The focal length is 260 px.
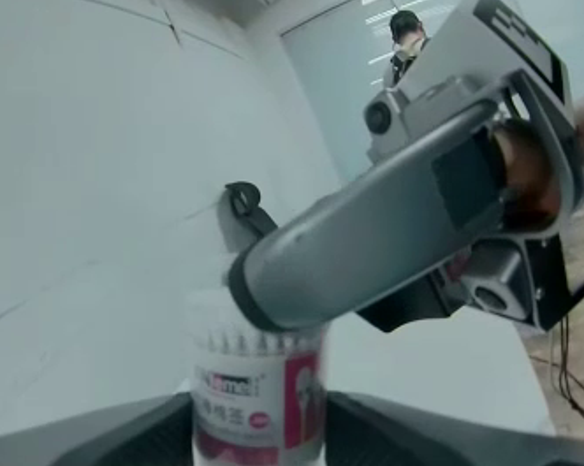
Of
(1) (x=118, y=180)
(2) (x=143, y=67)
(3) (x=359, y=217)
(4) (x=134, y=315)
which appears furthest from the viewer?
(2) (x=143, y=67)

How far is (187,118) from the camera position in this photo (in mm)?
1182

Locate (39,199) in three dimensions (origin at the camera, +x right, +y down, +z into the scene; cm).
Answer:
(-63.7, -10.6, 50.9)

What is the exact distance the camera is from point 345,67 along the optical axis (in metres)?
2.370

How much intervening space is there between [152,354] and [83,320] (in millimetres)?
234

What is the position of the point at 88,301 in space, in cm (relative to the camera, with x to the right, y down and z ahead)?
(-52.6, 16.9, 55.6)

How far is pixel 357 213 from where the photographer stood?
7.0 centimetres

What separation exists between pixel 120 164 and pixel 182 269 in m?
0.426

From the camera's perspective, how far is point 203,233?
1.058 m

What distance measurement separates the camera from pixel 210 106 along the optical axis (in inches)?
55.19

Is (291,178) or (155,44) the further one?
(291,178)

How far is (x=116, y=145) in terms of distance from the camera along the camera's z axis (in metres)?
0.782

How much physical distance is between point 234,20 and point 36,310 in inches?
116.94

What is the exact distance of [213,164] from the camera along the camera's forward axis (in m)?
1.270

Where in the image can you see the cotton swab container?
(259, 415)

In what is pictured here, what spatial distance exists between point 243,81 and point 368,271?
227.7cm

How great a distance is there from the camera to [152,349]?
679 mm

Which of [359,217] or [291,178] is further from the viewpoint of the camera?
[291,178]
